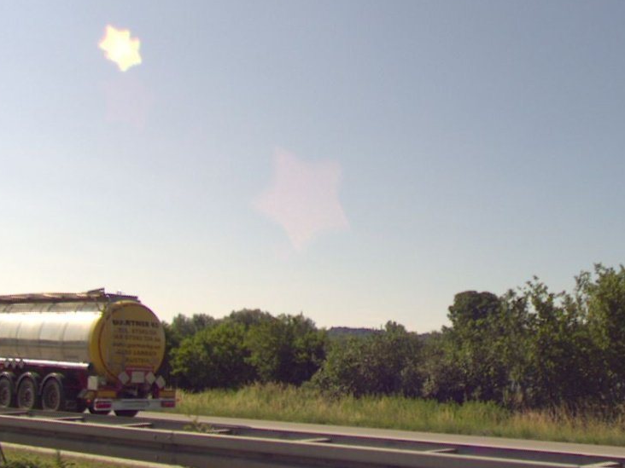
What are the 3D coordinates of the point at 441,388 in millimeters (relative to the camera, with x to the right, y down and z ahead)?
(4771, 5543, 30824)

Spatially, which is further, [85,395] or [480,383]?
[480,383]

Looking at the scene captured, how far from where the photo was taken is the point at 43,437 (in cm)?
926

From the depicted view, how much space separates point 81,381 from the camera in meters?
21.7

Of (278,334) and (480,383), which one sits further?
(278,334)

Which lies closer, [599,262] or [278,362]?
[599,262]

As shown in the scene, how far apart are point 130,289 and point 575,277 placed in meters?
15.2

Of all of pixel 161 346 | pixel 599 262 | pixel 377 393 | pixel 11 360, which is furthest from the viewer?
pixel 377 393

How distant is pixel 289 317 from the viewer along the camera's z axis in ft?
132

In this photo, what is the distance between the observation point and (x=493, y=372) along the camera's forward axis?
29.6 metres

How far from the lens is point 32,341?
2390 cm

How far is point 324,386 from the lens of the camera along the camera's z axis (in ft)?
121

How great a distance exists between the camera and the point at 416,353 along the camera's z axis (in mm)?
33273

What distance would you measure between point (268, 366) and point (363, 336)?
6.49 metres

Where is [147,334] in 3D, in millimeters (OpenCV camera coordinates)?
(-3889, 2347, 20364)

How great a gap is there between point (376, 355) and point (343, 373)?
1692mm

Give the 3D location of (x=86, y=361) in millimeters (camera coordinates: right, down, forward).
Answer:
(-5712, 3202, 21912)

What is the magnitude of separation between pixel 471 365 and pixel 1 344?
628 inches

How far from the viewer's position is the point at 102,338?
21.1 m

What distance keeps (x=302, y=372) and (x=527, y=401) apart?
474 inches

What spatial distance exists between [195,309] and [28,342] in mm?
5682

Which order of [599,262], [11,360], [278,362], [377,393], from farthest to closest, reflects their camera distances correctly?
[278,362] → [377,393] → [599,262] → [11,360]

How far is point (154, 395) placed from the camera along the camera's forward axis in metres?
19.8
